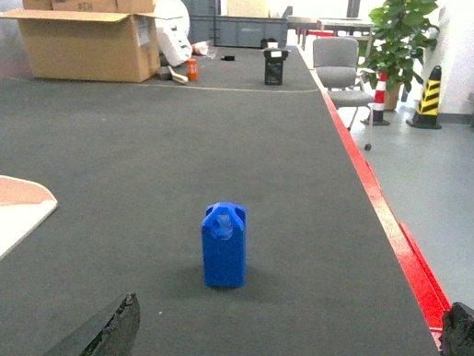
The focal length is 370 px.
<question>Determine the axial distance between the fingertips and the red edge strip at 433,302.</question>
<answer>240 mm from the fingertips.</answer>
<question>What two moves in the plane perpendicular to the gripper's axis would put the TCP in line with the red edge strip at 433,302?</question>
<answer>Go 186 mm right and 214 mm down.</answer>
